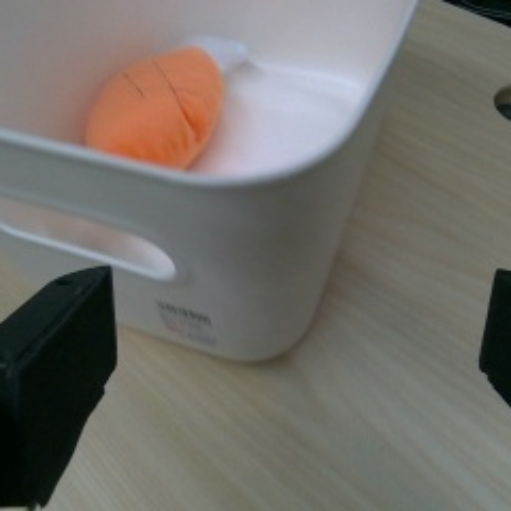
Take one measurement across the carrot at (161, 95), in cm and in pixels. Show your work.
Actual size ≈ 7.2 cm
Endpoints: (112, 77), (220, 117)
Size in pixels = sqrt((220 - 112)^2 + (117 - 77)^2) = 115 px
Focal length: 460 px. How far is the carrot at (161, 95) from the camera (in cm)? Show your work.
Depth = focal length * actual size / size in pixels = 460 * 7.2 / 115 = 28.8 cm
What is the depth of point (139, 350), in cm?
25.0
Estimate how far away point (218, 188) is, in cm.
11.6
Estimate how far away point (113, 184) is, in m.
0.128
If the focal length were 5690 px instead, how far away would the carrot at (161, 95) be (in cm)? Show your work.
Depth = focal length * actual size / size in pixels = 5690 * 7.2 / 115 = 356.2 cm
